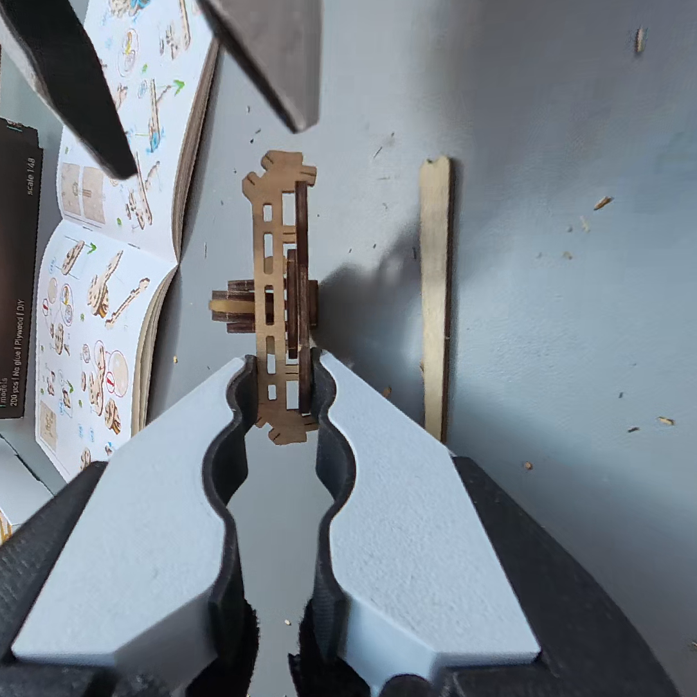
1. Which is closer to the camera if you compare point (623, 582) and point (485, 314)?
point (623, 582)
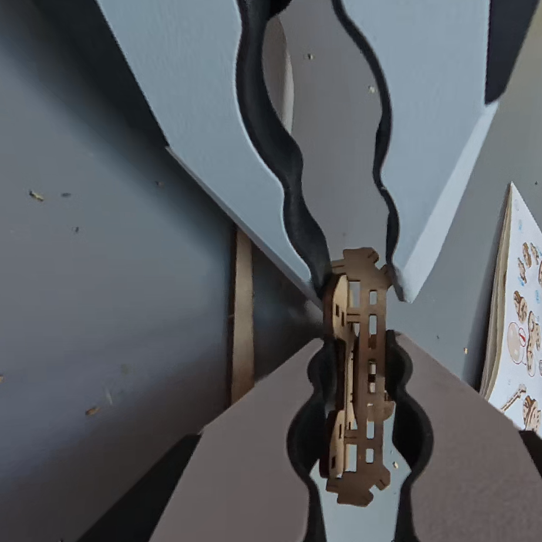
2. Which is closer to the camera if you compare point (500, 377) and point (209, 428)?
point (209, 428)
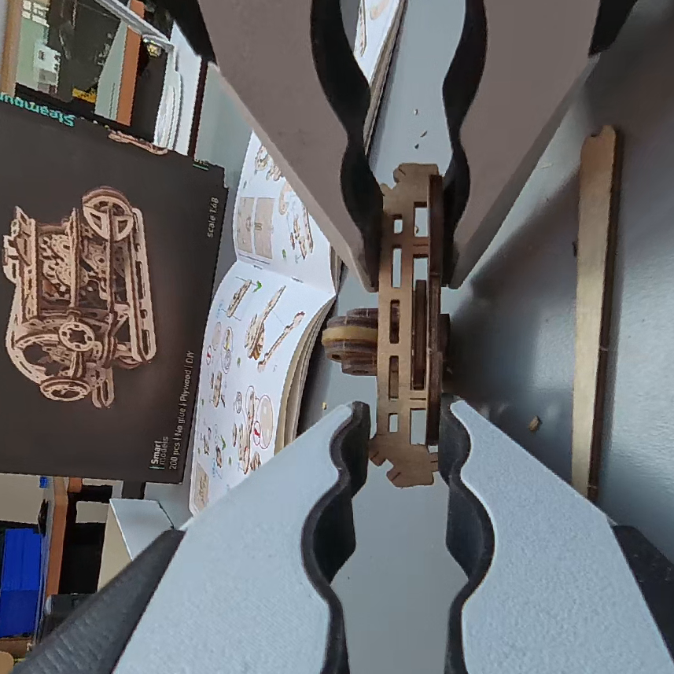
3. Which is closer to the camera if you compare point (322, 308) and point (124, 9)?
point (322, 308)
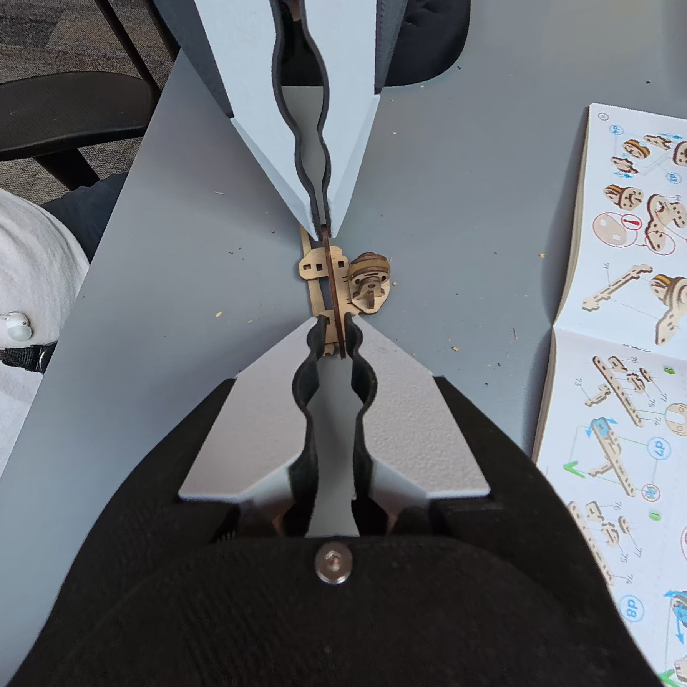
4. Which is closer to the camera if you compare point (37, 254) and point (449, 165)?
point (449, 165)
